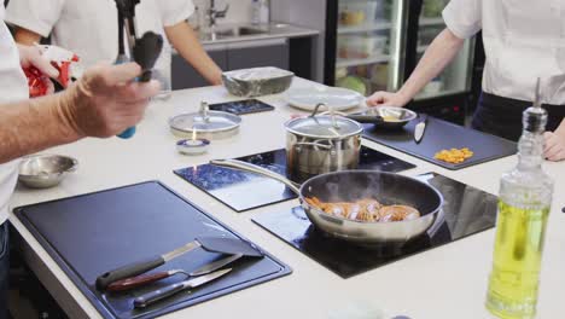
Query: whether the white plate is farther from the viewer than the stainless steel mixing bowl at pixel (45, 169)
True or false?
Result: True
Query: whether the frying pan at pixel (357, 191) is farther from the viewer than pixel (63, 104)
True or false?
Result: True
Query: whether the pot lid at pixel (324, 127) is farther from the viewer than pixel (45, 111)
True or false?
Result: True
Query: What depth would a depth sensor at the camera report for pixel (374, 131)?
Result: 2.74 m, roughly.
